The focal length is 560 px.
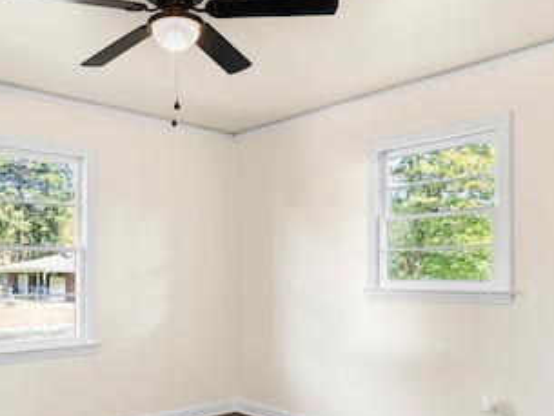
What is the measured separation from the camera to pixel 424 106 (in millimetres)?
4183

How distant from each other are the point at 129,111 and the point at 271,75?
1.38 m

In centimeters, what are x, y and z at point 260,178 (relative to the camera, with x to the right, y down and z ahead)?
(-17, -25, 528)

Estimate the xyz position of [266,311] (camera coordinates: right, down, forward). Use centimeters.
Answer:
(-11, 96, 509)

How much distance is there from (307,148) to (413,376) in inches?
81.2

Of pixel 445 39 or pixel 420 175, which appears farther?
pixel 420 175

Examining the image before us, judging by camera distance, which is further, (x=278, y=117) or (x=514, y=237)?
(x=278, y=117)

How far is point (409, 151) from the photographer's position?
4.29 m

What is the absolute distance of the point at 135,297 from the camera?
4588mm

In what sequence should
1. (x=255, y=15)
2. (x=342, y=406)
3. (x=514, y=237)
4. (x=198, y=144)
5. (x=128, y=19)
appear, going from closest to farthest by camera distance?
(x=255, y=15) → (x=128, y=19) → (x=514, y=237) → (x=342, y=406) → (x=198, y=144)

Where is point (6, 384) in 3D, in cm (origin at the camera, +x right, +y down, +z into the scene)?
(-195, 126, 372)

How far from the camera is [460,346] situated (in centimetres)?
379

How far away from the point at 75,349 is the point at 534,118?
353 cm

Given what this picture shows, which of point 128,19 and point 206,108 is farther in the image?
point 206,108

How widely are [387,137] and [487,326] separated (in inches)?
60.4

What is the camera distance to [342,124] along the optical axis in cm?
467

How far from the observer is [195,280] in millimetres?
5055

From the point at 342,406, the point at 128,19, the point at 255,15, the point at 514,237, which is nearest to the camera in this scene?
the point at 255,15

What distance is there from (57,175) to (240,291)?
2.05m

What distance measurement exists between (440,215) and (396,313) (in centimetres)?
77

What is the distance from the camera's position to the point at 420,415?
3.91 metres

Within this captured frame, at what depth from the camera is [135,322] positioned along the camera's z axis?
15.0 ft

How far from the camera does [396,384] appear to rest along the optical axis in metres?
4.07
